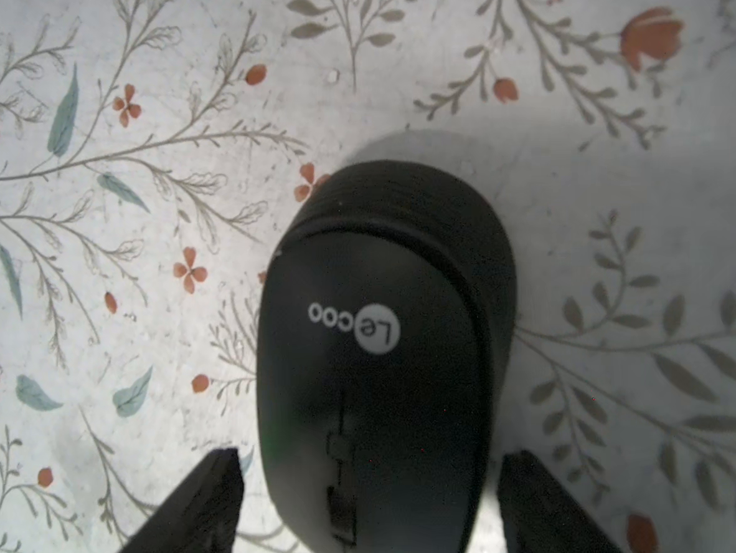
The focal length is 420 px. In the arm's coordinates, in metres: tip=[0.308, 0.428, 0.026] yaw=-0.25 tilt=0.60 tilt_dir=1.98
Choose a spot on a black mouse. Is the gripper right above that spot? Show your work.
Black mouse: pixel (376, 373)
Where the gripper would land: (376, 472)
Gap right in the image ≈ 0.006 m
Gap up in the image ≈ 0.025 m
Image right, in the arm's axes = (cos(yaw), sin(yaw)) = (cos(-0.25), sin(-0.25)) = (0.969, -0.247)
Image up, in the arm's axes = (-sin(yaw), cos(yaw)) = (0.247, 0.969)
Move = gap right × image right + gap up × image up = 0.006 × (0.969, -0.247) + 0.025 × (0.247, 0.969) = (0.012, 0.023) m
Target = tip + move = (0.308, 0.428) + (0.012, 0.023) = (0.320, 0.451) m
Length of the move = √(0.012² + 0.023²) = 0.026 m
Lined up (within 0.02 m)? 0.026 ≥ 0.02, so no
